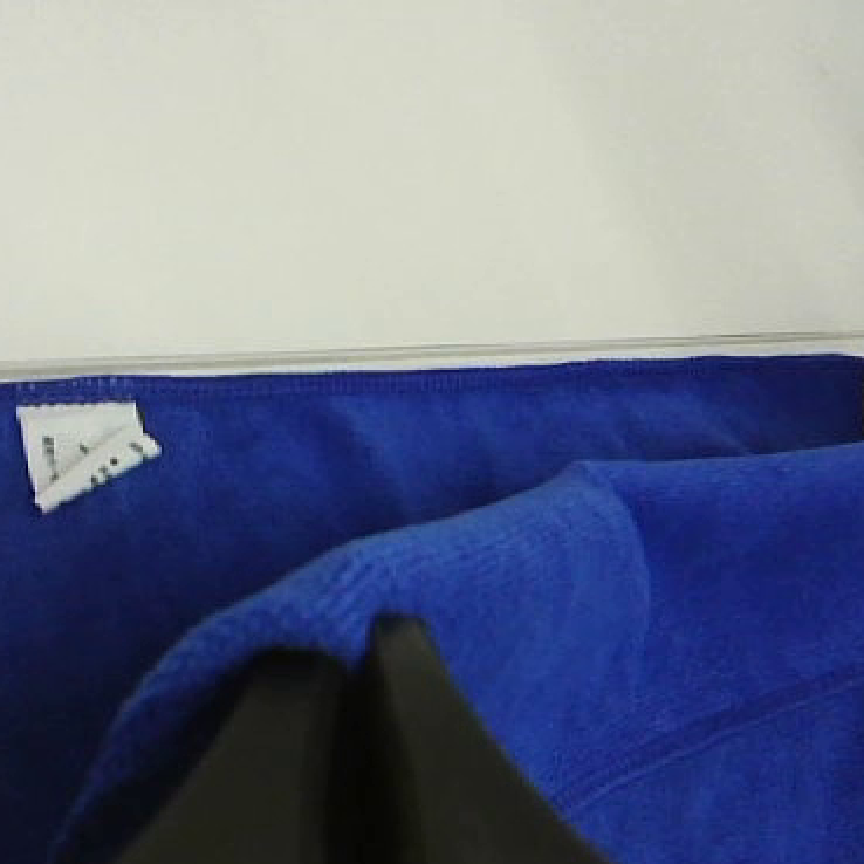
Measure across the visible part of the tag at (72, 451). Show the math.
Real size ≈ 2.6 cm
Opposite edges: (25, 461), (152, 436)
Size in pixels = √((152 - 25)² + (461 - 436)²) = 129 px
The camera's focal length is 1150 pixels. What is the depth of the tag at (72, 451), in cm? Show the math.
Distance = focal length × real size / size in pixels = 1150 × 2.6 / 129 = 23.2 cm
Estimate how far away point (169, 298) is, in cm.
25.8
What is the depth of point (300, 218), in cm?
28.8
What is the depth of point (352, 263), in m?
0.289
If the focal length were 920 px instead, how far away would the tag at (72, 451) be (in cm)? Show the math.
Distance = focal length × real size / size in pixels = 920 × 2.6 / 129 = 18.5 cm
